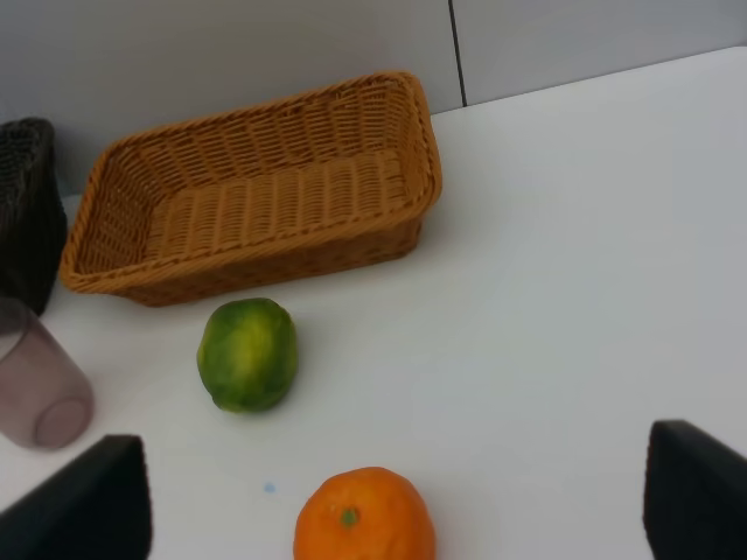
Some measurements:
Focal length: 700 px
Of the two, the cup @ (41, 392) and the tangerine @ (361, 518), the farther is the cup.
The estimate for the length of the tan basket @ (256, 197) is 0.26m.
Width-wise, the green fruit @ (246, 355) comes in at 0.06m.
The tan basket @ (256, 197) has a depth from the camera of 0.57m.
